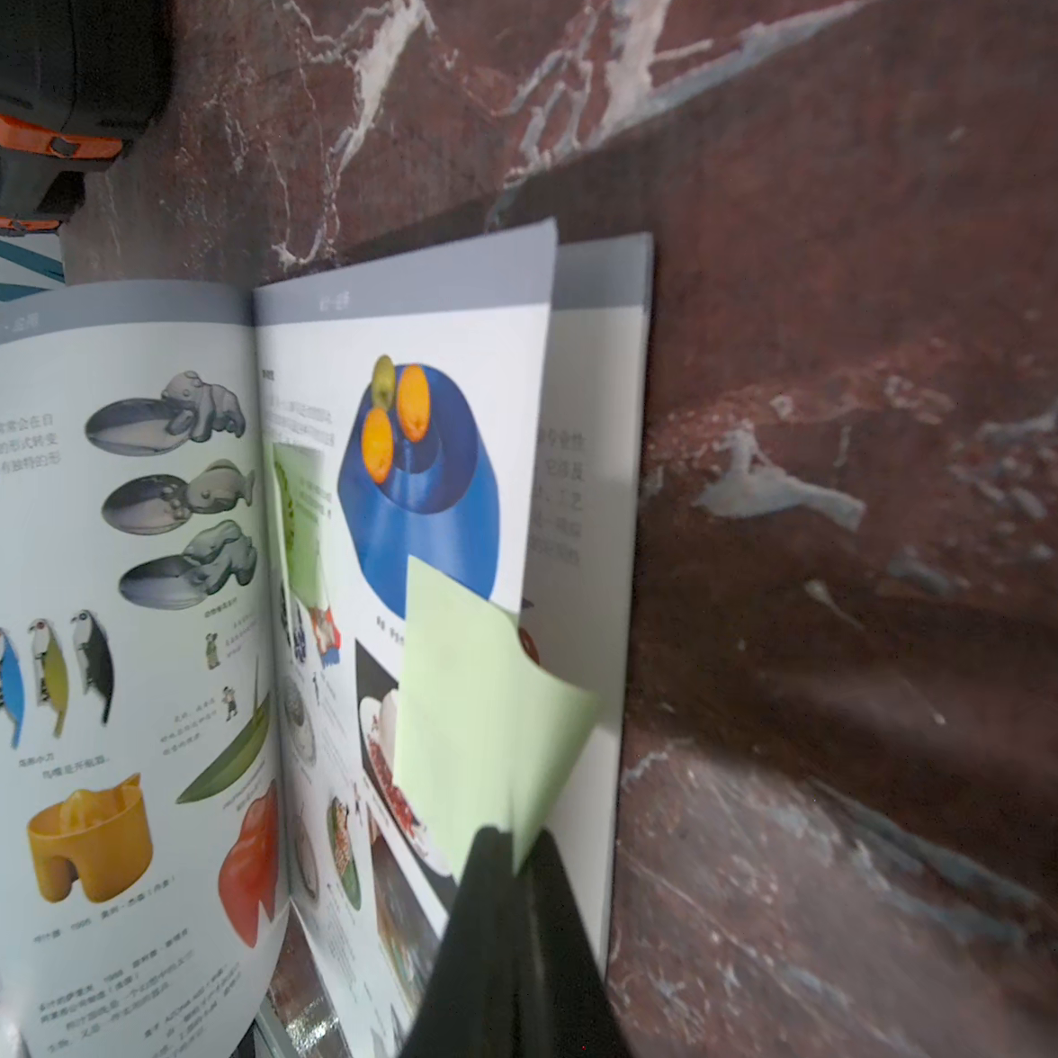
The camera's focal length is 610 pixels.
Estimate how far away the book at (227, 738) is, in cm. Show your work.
Real size ≈ 24.5 cm
Opposite edges: (165, 280), (262, 993)
Apparent size = √((262 - 165)² + (993 - 280)²) = 720 px
Distance = focal length · real size / apparent size = 610 · 24.5 / 720 = 20.8 cm
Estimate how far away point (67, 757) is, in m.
0.185
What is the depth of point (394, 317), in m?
0.152
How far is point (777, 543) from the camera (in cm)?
9.5
